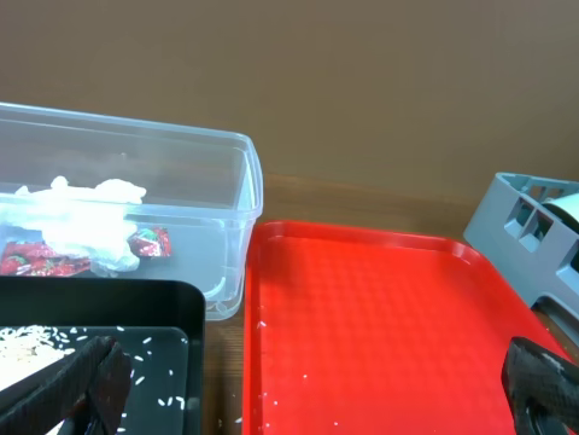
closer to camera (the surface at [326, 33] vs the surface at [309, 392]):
surface at [309, 392]
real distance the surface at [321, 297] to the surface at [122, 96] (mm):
395
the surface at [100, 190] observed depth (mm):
417
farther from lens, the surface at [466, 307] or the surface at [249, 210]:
surface at [466, 307]
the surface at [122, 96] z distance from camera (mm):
552
